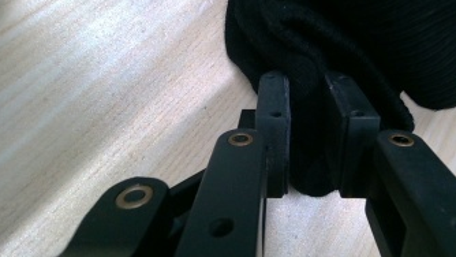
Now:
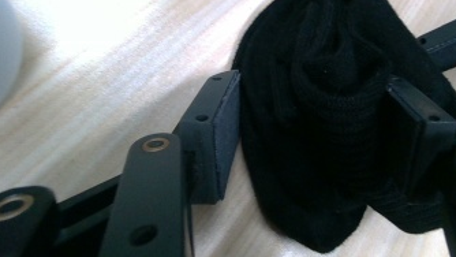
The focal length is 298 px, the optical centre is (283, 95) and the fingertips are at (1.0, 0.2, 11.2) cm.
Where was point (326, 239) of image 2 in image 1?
[315, 186]
